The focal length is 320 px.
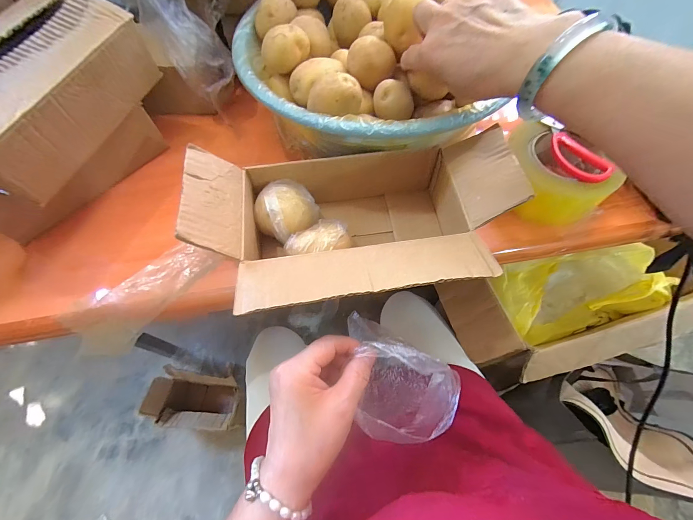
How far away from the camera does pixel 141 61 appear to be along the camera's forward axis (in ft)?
1.166

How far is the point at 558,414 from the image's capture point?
1.615 feet

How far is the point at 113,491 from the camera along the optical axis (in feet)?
2.748

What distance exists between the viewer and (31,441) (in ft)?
2.977

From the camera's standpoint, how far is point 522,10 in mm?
237

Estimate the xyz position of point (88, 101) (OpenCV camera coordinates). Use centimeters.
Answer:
(-25.9, -16.0, 31.7)

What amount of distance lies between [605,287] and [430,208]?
1.366ft

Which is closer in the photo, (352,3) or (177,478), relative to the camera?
(352,3)

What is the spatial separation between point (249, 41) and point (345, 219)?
0.775ft

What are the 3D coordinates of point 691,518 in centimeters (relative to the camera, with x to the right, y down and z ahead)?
(82.7, 62.1, 75.7)

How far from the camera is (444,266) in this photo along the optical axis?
0.815 feet

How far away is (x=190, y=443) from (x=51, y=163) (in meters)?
0.863

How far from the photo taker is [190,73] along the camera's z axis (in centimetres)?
39.6

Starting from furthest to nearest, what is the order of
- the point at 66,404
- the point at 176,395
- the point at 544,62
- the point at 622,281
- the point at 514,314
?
the point at 66,404
the point at 176,395
the point at 622,281
the point at 514,314
the point at 544,62

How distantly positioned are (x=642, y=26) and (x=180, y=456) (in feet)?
7.365

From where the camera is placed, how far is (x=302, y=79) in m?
0.332

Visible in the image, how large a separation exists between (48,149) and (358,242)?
0.315 metres

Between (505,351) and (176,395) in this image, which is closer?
(505,351)

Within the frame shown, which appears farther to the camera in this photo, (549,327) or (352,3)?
(549,327)

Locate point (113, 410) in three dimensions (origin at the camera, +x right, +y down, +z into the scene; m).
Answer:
(-0.681, 0.439, 0.922)

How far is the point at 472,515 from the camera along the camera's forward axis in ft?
0.648

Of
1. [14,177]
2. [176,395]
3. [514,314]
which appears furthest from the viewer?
[176,395]
